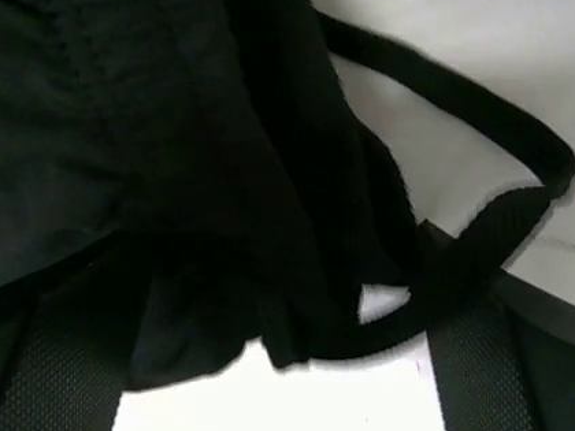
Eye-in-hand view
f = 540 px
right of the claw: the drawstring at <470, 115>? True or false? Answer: True
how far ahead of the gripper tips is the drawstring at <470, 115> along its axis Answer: 10 mm
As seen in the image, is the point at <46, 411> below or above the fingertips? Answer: Below
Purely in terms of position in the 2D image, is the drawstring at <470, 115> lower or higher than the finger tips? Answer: Higher
